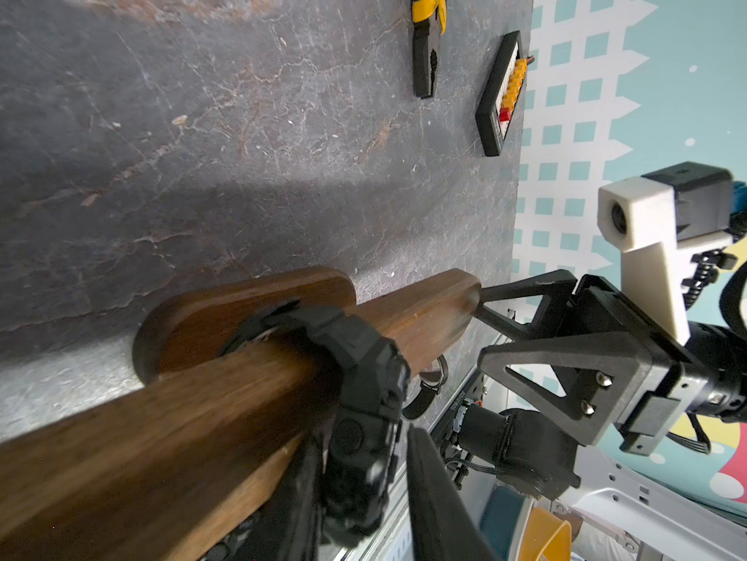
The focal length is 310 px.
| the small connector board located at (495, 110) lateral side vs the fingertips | right |
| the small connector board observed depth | 385 millimeters |
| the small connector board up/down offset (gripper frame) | up 80 millimeters |
